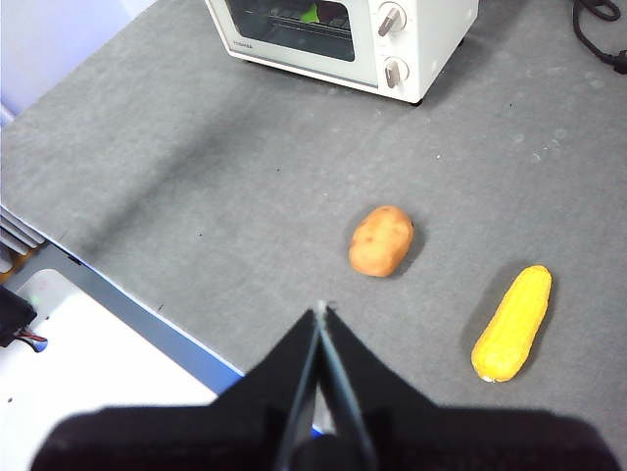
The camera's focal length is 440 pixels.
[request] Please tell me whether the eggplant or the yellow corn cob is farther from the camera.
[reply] the eggplant
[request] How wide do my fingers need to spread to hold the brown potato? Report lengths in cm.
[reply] about 6.4 cm
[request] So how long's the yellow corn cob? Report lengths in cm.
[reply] about 13.0 cm
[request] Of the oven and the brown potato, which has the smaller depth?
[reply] the brown potato
